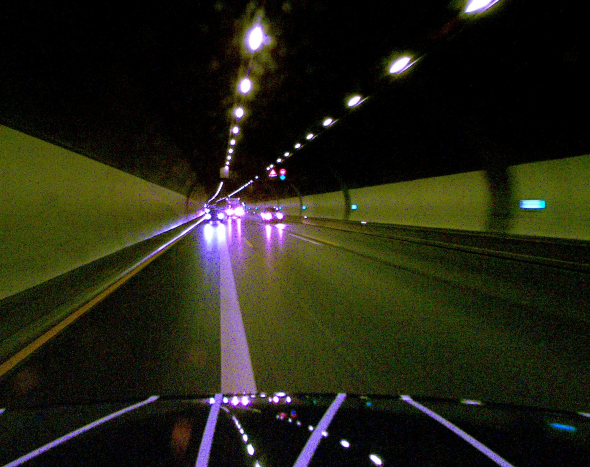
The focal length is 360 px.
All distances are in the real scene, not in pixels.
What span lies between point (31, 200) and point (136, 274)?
126 inches

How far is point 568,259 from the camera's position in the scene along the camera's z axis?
30.1ft

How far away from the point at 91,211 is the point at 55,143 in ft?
10.5

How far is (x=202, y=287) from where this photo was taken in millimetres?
7514

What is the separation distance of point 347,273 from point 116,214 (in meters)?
8.74

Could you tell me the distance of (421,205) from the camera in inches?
1006

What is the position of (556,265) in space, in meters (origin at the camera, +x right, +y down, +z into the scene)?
(5.51, 0.66, 9.47)

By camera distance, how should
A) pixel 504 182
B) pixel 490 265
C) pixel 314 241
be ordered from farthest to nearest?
pixel 504 182 → pixel 314 241 → pixel 490 265

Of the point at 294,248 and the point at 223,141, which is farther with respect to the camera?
the point at 223,141

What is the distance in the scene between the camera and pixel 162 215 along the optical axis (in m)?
22.8

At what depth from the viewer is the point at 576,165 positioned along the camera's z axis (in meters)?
15.2

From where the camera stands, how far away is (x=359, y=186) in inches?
1359

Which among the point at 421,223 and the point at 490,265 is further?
the point at 421,223

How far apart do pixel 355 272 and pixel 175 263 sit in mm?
5223

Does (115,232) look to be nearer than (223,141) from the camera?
Yes

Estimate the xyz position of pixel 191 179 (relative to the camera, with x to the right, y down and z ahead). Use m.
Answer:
(-10.97, -5.56, 36.24)

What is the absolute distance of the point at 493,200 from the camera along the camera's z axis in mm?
19395

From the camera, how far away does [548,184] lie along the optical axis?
652 inches

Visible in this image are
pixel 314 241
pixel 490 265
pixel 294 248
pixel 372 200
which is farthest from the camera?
pixel 372 200

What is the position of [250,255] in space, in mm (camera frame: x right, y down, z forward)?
(-1683, 759, 12756)

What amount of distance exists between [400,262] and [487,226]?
34.8 ft

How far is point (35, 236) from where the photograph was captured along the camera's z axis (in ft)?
21.8

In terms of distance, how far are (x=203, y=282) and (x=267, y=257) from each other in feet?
14.0
